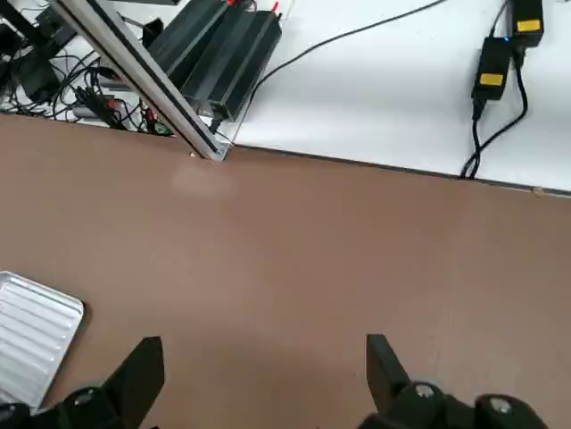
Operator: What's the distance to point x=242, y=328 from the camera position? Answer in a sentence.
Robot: The camera is 52.4cm from point x=242, y=328.
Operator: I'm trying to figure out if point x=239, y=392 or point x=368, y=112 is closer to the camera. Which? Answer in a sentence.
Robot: The closer one is point x=239, y=392.
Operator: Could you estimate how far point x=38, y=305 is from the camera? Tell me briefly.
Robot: Close to 63.3cm.
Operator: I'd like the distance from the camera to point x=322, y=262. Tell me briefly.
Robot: About 53.1cm.
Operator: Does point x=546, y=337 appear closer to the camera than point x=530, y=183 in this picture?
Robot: yes
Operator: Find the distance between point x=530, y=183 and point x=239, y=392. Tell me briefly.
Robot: 51.3cm or so.
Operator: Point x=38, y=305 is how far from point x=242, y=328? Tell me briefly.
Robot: ~40.5cm
